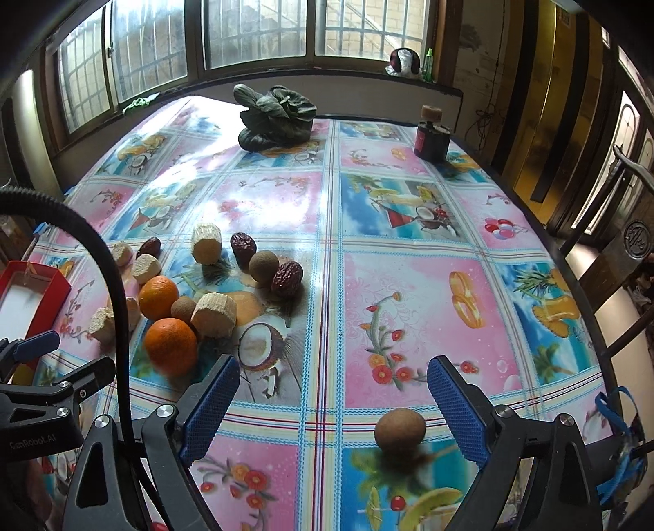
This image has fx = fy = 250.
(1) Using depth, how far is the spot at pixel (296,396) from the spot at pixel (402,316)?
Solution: 8.8 cm.
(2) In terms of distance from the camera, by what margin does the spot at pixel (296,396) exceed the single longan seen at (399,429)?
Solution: 2.9 cm.
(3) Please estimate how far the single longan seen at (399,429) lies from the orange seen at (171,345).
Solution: 12.8 cm.
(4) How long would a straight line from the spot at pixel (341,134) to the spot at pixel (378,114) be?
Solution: 86.9 cm.
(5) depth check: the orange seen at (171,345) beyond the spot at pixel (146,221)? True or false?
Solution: False.
